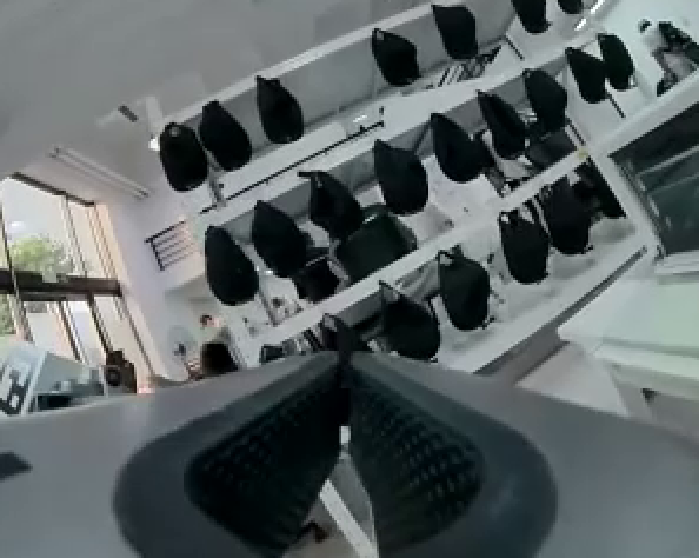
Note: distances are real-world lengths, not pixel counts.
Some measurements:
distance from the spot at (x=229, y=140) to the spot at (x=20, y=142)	1.83 m
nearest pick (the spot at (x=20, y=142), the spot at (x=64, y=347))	the spot at (x=20, y=142)
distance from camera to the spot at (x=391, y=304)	1.11 m
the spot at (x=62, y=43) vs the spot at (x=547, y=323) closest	the spot at (x=547, y=323)
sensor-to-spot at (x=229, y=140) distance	1.08 m
